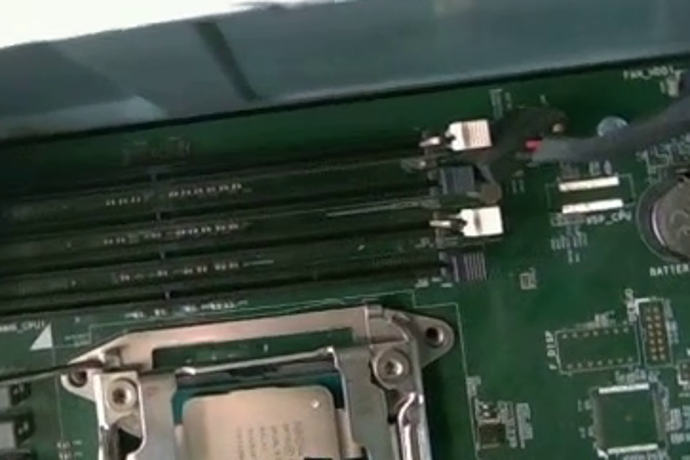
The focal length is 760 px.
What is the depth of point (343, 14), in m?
0.110
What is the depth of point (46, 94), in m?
0.173
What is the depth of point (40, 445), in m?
0.201
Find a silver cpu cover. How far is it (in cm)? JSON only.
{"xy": [263, 346], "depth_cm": 19.6}
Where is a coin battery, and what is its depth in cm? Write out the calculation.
Pixel: (689, 217)
Opposite edges: (687, 170), (687, 261)
Apparent size = 261 - 170 = 91 px
Physical size: about 2.2 cm
Depth = focal length * physical size / apparent size = 760 * 2.2 / 91 = 18.4 cm
